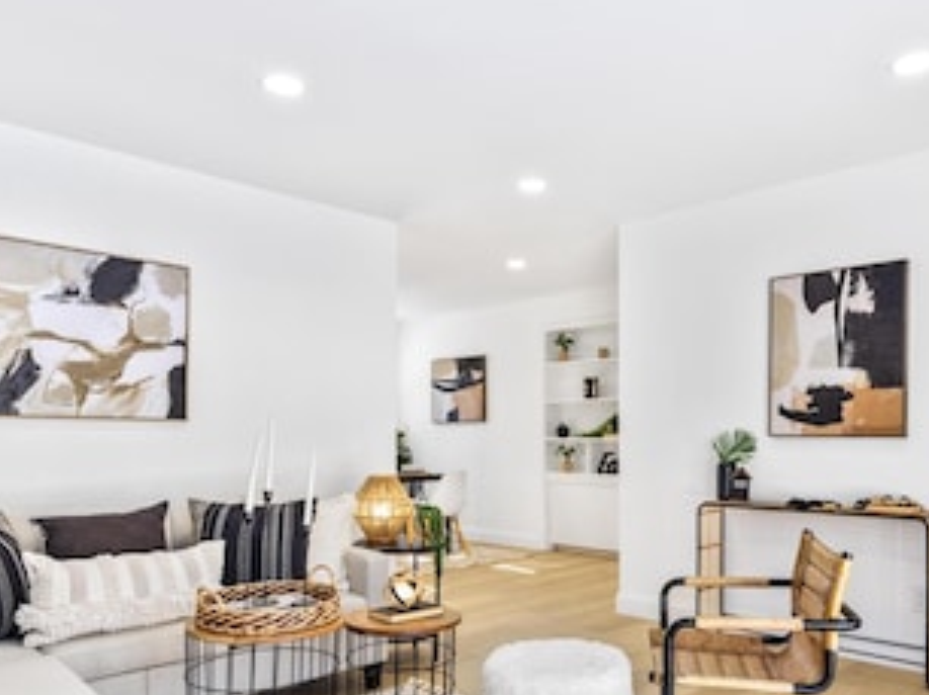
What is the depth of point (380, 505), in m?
3.32
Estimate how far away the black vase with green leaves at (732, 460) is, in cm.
422.7
